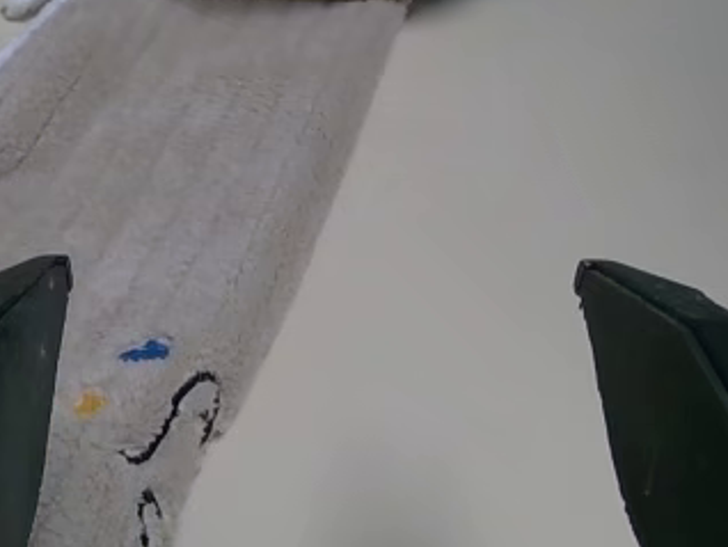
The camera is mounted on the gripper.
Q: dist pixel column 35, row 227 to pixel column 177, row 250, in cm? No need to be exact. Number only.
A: 4
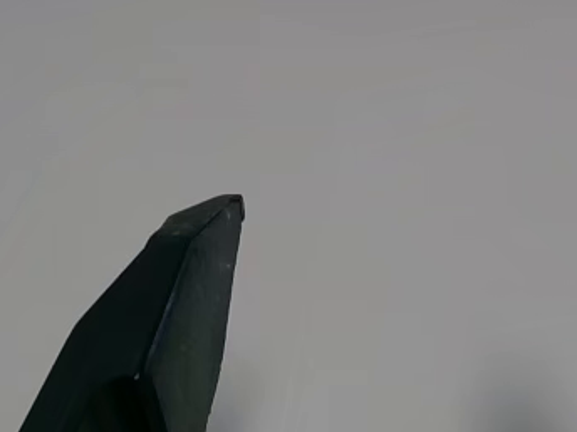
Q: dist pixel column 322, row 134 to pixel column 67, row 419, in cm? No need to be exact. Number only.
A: 23
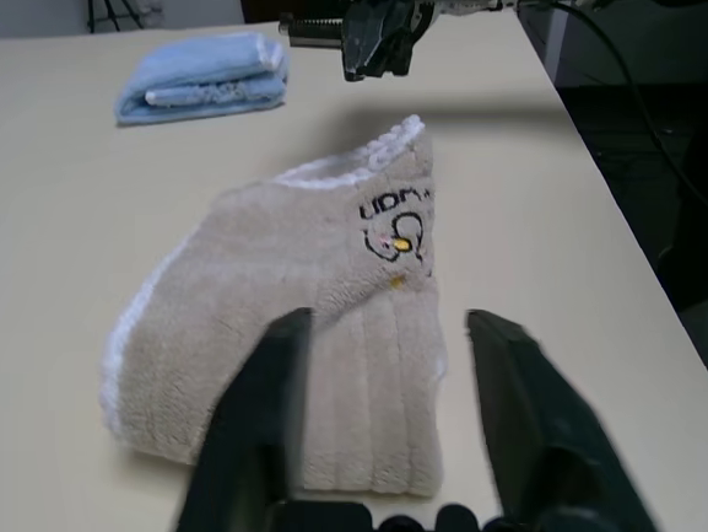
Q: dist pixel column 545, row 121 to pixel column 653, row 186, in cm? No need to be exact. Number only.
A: 137
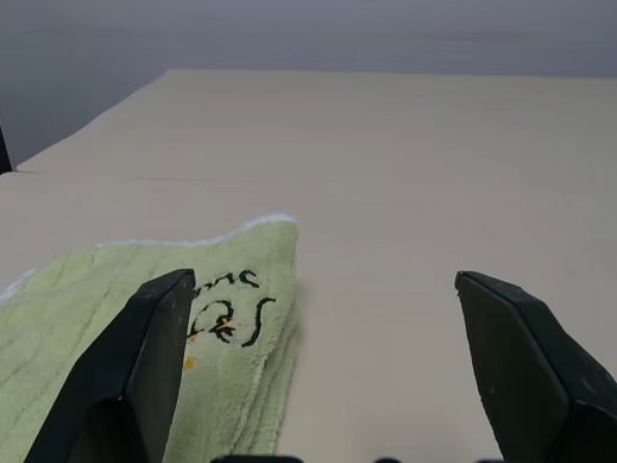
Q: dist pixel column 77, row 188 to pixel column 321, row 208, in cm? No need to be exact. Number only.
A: 22
